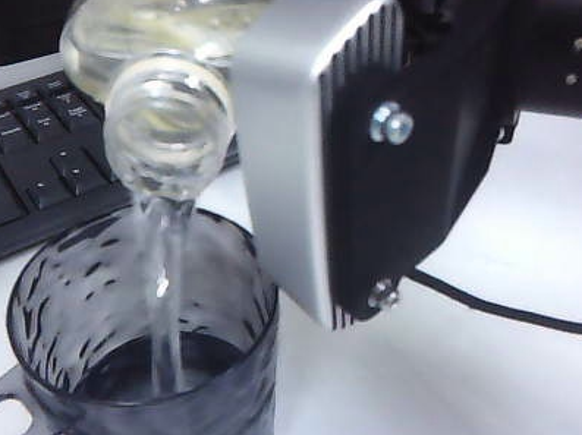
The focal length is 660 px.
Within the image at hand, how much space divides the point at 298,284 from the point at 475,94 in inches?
2.02

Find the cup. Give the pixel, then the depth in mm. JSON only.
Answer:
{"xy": [148, 402], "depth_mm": 162}

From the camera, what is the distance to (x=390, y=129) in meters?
0.112

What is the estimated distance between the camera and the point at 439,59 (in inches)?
4.63

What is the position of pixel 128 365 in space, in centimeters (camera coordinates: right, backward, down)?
(-6.2, -25.1, 5.6)

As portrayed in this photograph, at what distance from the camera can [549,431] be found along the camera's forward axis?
0.865 ft

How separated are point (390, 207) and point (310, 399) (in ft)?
0.542

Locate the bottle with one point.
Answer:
(157, 16)

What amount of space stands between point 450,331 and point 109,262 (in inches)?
6.17

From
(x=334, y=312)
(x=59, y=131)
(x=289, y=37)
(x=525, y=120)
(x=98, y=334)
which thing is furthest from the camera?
(x=525, y=120)

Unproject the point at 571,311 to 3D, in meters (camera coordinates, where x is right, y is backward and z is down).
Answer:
(0.127, -0.309, 0.043)

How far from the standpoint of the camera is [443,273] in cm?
32.7

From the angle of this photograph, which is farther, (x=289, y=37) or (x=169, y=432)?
(x=169, y=432)

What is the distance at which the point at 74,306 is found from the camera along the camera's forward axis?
0.721 ft

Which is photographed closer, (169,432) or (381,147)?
(381,147)

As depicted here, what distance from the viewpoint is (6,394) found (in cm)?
17.8

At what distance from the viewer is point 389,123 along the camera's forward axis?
0.368 ft

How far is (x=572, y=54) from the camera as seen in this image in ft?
0.524

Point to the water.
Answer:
(166, 286)

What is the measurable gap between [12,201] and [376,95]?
0.868ft
